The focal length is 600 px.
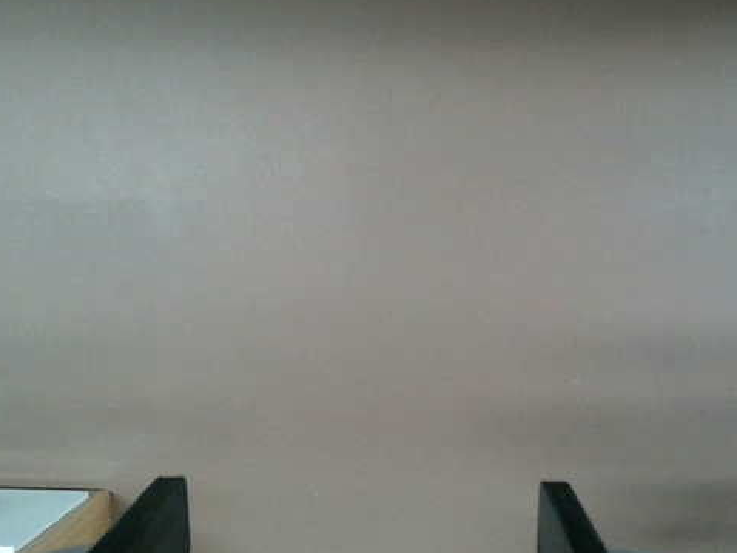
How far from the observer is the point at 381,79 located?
20.39 inches

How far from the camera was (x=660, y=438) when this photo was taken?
51.2 centimetres

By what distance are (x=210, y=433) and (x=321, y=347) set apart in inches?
5.14

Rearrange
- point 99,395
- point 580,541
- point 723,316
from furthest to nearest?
point 99,395
point 723,316
point 580,541

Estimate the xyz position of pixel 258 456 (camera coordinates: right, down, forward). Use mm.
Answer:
(-100, 164, 550)

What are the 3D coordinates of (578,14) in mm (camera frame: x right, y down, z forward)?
(180, -225, 498)

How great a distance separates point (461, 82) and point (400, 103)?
0.185ft

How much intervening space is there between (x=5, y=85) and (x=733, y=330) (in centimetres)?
68.2

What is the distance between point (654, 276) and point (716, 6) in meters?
0.236

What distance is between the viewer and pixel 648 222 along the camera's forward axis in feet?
1.647

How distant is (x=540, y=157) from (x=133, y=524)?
0.456 metres

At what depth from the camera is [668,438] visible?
0.511 m

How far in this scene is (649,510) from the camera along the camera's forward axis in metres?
0.517

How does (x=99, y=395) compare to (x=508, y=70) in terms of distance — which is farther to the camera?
(x=99, y=395)

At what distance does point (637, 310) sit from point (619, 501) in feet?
0.568

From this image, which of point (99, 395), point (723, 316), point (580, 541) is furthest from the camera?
point (99, 395)

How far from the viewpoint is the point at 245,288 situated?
54.1 cm

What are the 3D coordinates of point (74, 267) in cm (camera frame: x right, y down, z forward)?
(-26.5, -0.8, 55.6)

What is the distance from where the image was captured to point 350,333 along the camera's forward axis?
1.752ft

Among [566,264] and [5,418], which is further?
[5,418]

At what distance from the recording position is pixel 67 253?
0.556 meters

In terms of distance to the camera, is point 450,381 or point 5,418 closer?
point 450,381

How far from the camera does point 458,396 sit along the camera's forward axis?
52.8cm
